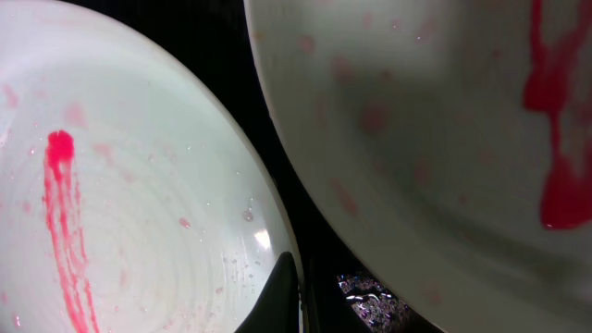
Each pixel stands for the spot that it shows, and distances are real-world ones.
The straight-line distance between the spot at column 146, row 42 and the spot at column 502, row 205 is 12 centimetres.
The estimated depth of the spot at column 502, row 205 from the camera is 8 centimetres.
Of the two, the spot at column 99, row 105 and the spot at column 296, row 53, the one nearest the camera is the spot at column 296, row 53.
